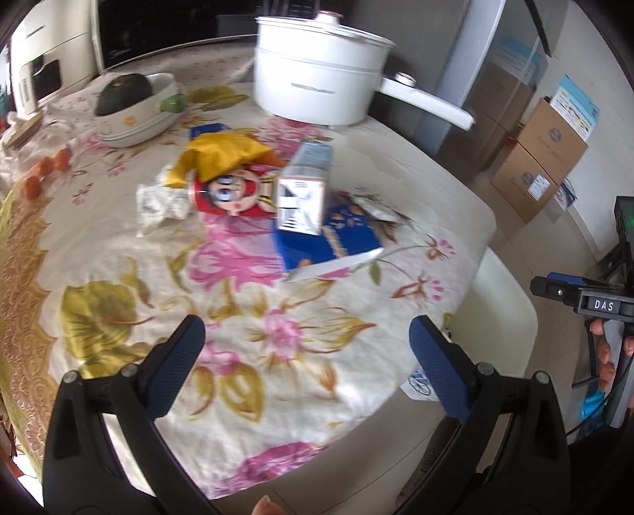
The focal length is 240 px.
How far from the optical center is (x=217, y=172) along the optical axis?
202 mm

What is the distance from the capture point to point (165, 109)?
26.4 cm

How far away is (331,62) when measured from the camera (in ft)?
0.869

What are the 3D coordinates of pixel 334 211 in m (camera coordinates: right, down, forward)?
(0.027, -0.037, 0.235)

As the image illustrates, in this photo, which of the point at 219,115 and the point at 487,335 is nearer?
the point at 219,115

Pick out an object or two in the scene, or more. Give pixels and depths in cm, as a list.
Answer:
- desk [119,309]: 17.1 cm
- white bowl [139,115]: 24.7 cm
- crumpled white paper [159,202]: 20.3 cm
- yellow wrapper [222,155]: 20.8 cm
- light blue carton [305,190]: 17.5 cm
- flat dark blue box [329,242]: 21.2 cm

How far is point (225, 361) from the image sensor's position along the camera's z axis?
170mm

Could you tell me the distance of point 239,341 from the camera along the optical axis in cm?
18.1

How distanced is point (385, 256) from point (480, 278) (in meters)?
0.297

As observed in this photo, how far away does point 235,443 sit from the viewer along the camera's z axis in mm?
133

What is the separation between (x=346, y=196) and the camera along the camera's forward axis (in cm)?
25.5

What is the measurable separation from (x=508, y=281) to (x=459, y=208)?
18.4cm

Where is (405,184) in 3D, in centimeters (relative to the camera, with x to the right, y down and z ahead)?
(14.3, -9.4, 32.3)

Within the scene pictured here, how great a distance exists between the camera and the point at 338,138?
36.5 centimetres

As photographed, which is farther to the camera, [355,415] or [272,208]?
[272,208]

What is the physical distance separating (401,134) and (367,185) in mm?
349

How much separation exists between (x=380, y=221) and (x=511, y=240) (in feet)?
3.189

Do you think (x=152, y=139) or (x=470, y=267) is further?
(x=152, y=139)
